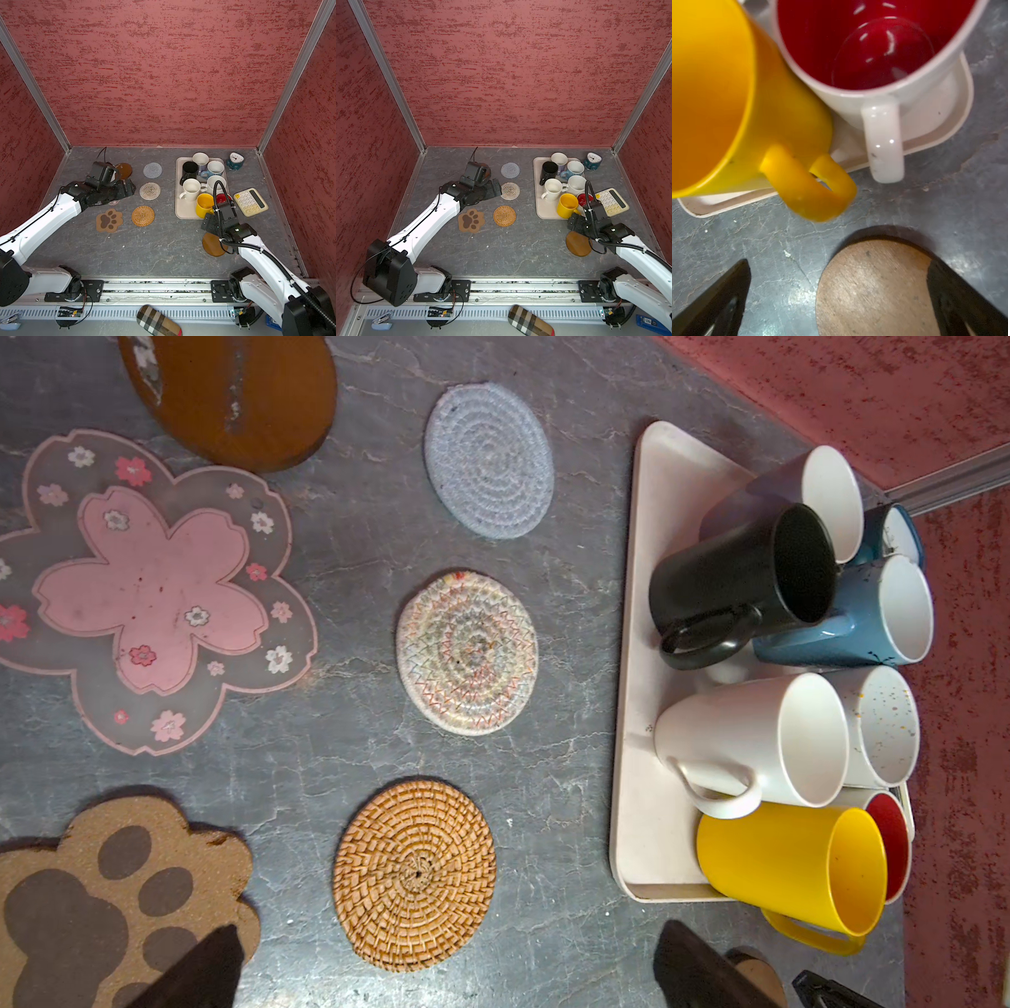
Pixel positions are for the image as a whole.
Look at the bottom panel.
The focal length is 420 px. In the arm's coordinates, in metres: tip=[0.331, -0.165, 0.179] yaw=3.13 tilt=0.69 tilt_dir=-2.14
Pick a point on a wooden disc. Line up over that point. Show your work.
Wooden disc: pixel (237, 393)
Going straight down, the gripper lands at: (328, 829)
Error right in the picture ≈ -0.059 m
Error up in the picture ≈ 0.227 m
Picture right, in the arm's axes = (cos(yaw), sin(yaw)) = (cos(3.13), sin(3.13)) = (-1.000, 0.012)
Picture up, in the arm's axes = (-sin(yaw), cos(yaw)) = (-0.012, -1.000)
Move = error right × picture right + error up × picture up = -0.059 × (-1.000, 0.012) + 0.227 × (-0.012, -1.000) = (0.056, -0.228) m
New position = tip + move = (0.331, -0.165) + (0.056, -0.228) = (0.387, -0.393) m
Distance to move = √(0.056² + (-0.228)²) = 0.235 m
Lined up before the move (within 0.02 m)? 0.235 ≥ 0.02, so no
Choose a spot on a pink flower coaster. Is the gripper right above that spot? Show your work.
Pink flower coaster: pixel (138, 592)
Going straight down, the gripper lands at: (328, 829)
Error right in the picture ≈ -0.099 m
Error up in the picture ≈ 0.119 m
Picture right, in the arm's axes = (cos(yaw), sin(yaw)) = (cos(3.13), sin(3.13)) = (-1.000, 0.012)
Picture up, in the arm's axes = (-sin(yaw), cos(yaw)) = (-0.012, -1.000)
Move = error right × picture right + error up × picture up = -0.099 × (-1.000, 0.012) + 0.119 × (-0.012, -1.000) = (0.098, -0.120) m
New position = tip + move = (0.331, -0.165) + (0.098, -0.120) = (0.429, -0.285) m
Distance to move = √(0.098² + (-0.120)²) = 0.155 m
Lined up (within 0.02 m)? 0.155 ≥ 0.02, so no
